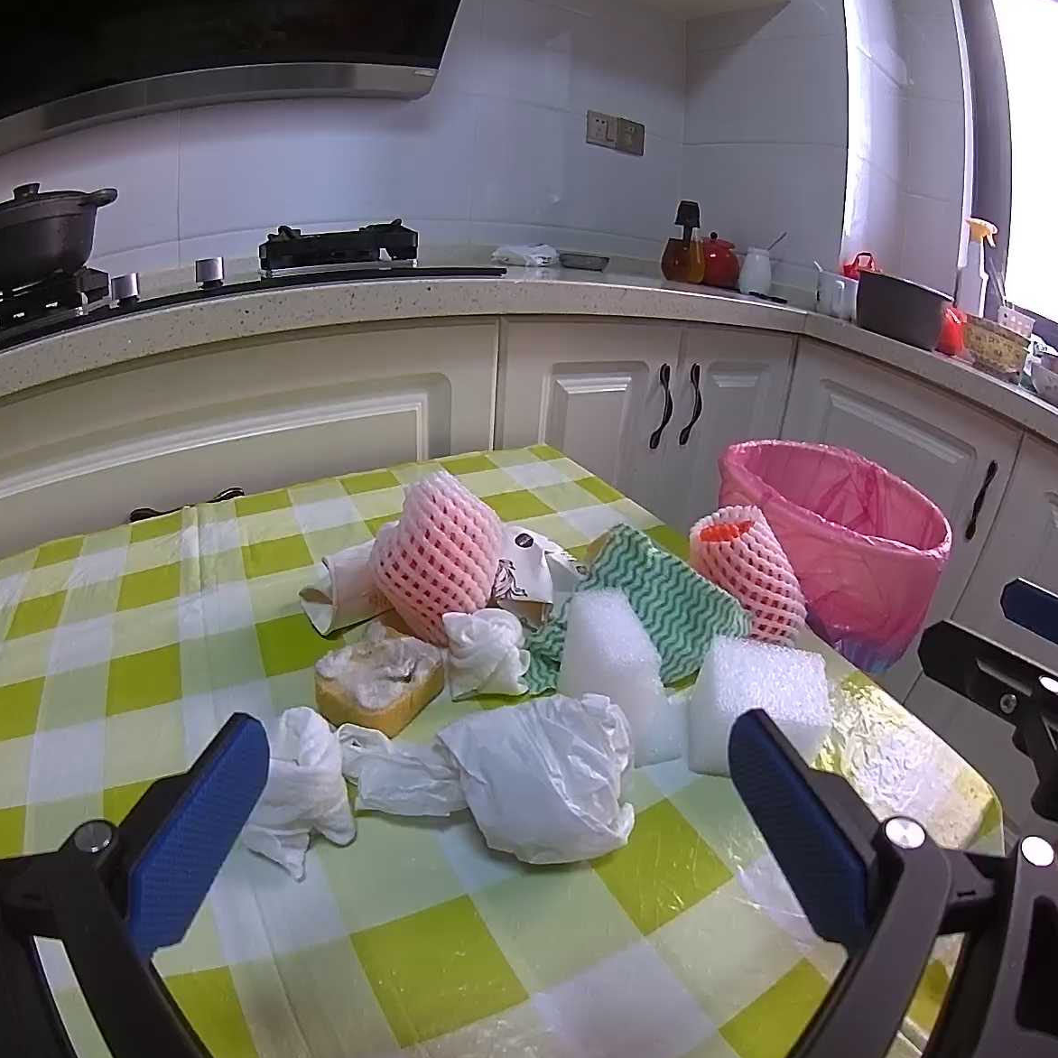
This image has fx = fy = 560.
Prompt: Is it false that the pink liner sits right of the photo's centre?
Response: no

Prompt: Seen from the camera, does reaching the pink liner from its left put the hand between the yellow sponge and the pink liner?
Response: yes

